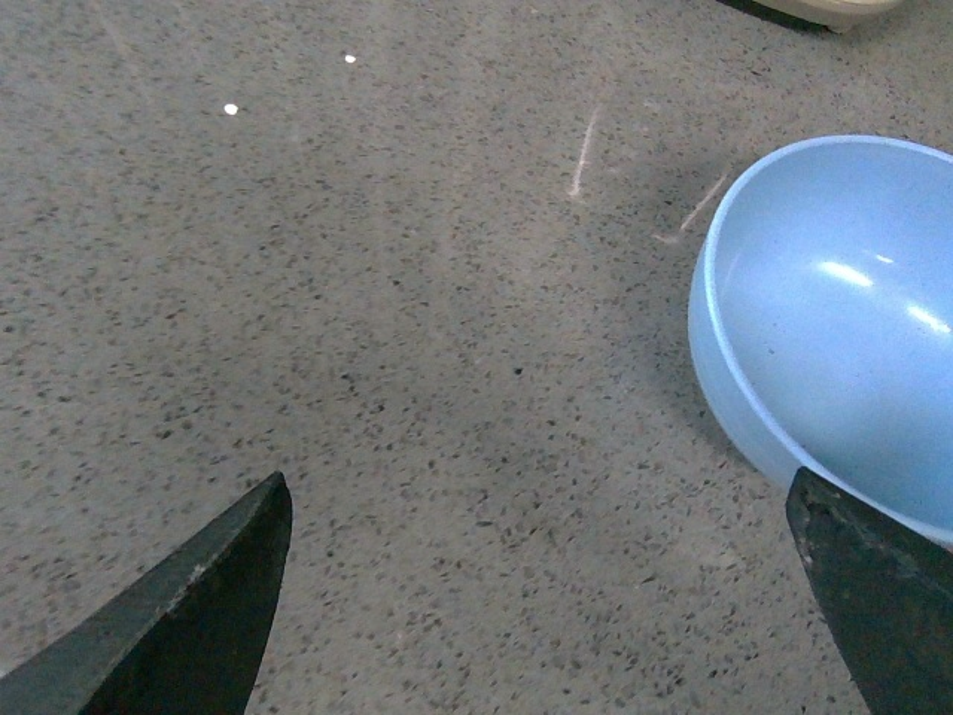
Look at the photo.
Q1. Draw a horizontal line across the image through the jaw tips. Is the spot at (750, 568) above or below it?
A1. below

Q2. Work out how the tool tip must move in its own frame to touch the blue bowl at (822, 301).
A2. right by 128 millimeters, down by 25 millimeters, forward by 137 millimeters

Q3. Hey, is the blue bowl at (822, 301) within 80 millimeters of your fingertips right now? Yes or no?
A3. no

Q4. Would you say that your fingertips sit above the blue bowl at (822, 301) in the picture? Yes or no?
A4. no

